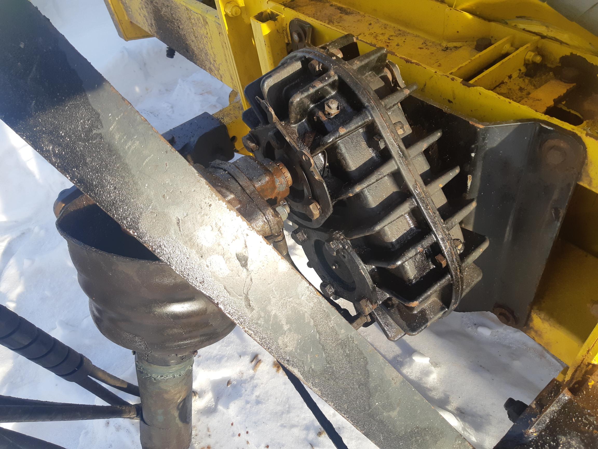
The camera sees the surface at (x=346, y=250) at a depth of 744 mm.
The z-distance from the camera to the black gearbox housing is 686 mm.
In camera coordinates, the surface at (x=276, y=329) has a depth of 703 mm.
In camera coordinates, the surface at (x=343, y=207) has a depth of 763 mm.
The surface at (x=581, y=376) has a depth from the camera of 746 mm.
